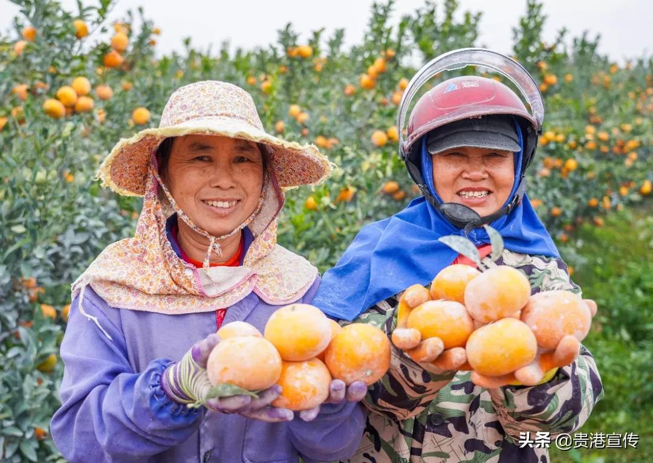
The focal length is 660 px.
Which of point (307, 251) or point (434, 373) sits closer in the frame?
point (434, 373)

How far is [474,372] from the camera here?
129 cm

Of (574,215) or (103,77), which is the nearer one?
(103,77)

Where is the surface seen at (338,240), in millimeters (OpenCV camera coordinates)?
(57, 43, 3029)

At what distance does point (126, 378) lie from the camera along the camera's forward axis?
1.48 m

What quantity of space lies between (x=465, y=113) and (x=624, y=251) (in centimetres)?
576

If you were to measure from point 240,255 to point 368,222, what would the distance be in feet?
5.29

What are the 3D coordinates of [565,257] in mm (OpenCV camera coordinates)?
(2044, 225, 5684)

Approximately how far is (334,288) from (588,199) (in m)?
5.28

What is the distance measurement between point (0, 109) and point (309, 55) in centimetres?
233

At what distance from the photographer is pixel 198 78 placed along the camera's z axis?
15.6 ft

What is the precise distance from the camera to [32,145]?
301cm

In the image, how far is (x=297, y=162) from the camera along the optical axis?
76.3 inches

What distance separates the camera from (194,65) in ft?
17.6

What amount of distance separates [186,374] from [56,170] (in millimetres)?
2068

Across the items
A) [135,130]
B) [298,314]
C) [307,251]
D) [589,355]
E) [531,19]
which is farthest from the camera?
[531,19]

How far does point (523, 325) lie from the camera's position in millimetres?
1245

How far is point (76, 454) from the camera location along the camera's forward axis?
1.53 meters

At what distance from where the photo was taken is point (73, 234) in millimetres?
2939

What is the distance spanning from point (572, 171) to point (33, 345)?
5125mm

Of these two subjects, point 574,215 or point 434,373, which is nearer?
point 434,373

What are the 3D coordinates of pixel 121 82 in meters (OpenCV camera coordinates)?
(-1.52, -1.10, 4.90)

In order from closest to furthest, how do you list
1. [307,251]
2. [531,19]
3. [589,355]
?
[589,355] < [307,251] < [531,19]
